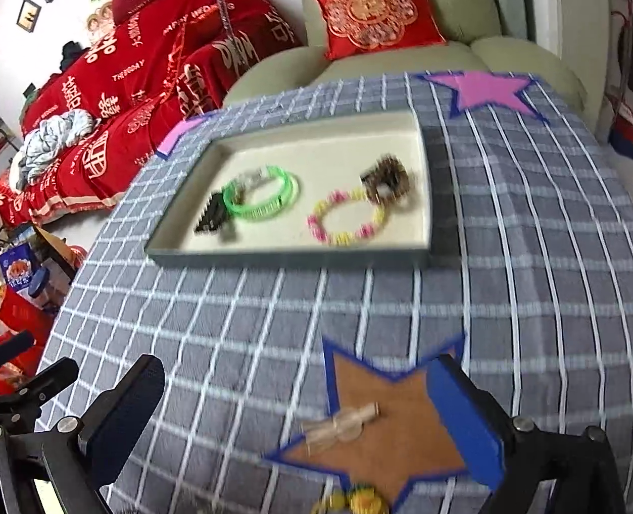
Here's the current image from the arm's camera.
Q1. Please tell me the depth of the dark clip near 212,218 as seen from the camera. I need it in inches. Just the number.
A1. 12.9

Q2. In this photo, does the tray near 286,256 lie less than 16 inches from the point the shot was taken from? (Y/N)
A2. Y.

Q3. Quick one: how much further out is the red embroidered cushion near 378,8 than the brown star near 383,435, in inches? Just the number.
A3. 23.4

